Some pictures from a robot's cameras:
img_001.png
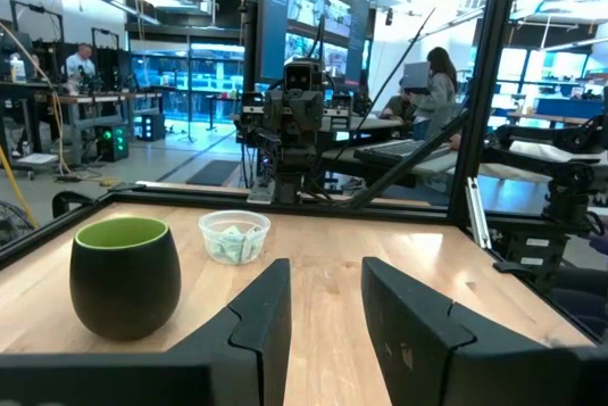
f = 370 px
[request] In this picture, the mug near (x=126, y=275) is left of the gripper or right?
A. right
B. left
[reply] B
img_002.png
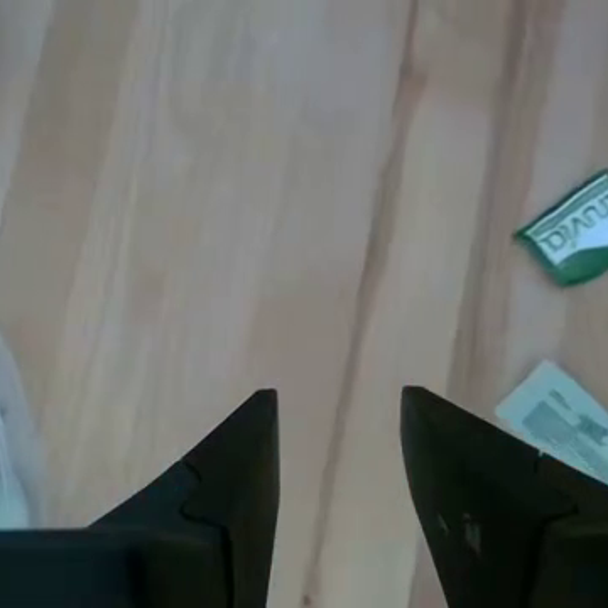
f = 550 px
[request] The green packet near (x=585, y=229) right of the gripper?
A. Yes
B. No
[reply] A
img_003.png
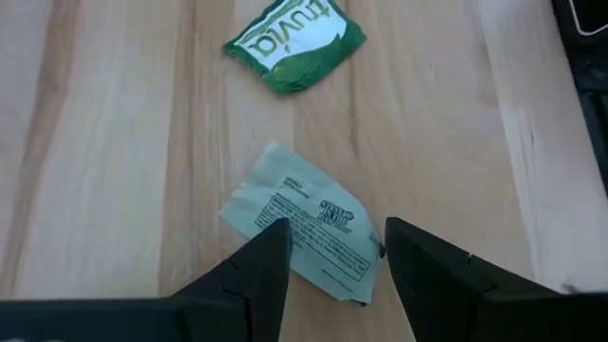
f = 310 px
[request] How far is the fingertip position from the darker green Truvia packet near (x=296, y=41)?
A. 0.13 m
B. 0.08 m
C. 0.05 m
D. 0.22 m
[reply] B
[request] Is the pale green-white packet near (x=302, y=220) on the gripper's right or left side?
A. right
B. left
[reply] B
